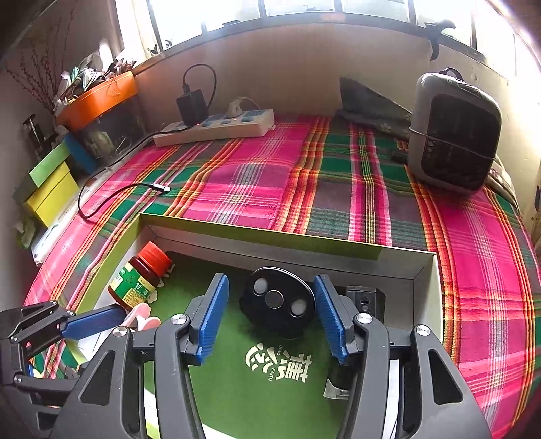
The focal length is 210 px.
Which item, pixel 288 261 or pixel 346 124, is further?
pixel 346 124

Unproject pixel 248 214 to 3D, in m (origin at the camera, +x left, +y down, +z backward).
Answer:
(0.020, -0.012, -0.198)

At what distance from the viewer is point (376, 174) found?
213 mm

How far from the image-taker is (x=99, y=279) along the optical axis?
0.129 metres

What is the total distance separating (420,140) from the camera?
16.3cm

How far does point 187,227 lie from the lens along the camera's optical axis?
0.524ft

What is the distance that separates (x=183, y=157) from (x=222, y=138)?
0.076m

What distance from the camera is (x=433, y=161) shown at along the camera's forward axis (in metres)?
0.166

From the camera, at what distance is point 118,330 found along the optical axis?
0.202ft

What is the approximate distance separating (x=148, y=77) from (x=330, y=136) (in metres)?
0.494

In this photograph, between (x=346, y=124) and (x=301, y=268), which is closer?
(x=301, y=268)

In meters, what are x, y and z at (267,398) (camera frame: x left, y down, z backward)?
(0.001, 0.101, -0.091)

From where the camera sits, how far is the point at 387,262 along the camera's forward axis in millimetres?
115

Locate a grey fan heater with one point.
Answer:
[453,135]

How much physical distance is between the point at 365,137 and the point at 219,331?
320 millimetres

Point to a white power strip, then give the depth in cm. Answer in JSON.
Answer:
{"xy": [215, 128], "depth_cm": 32.5}

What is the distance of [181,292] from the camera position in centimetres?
14.7

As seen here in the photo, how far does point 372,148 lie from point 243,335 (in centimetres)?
28.0

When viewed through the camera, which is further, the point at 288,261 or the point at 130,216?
the point at 130,216
